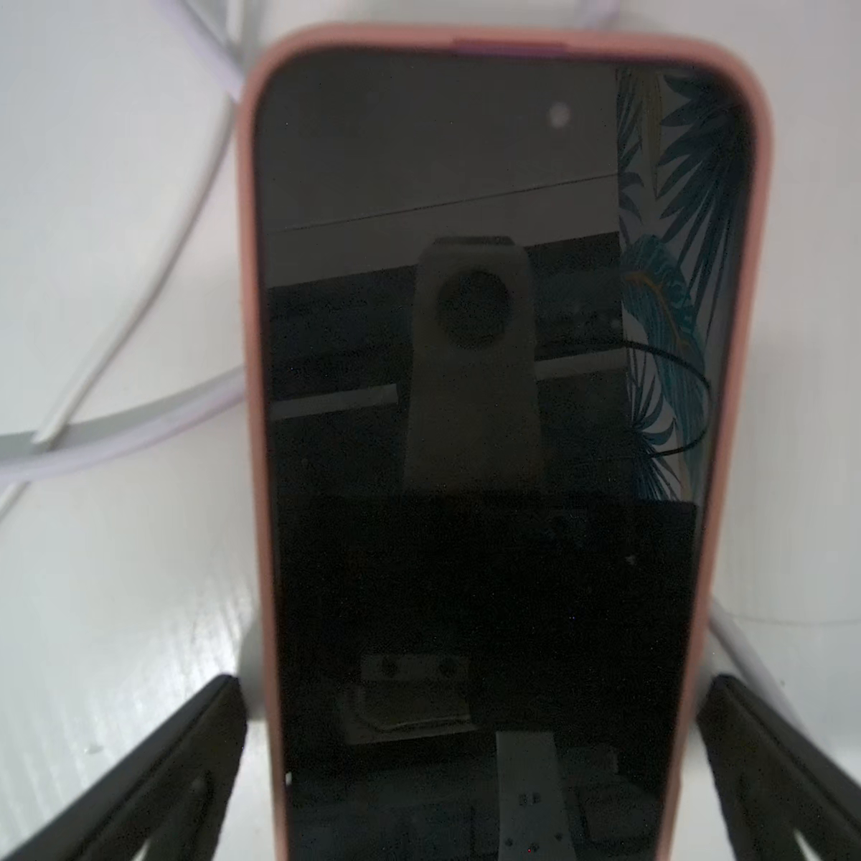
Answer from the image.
**how far is the pink-cased phone away from the gripper tips
A rough figure will do. Say it as you would aloud.**
eleven centimetres

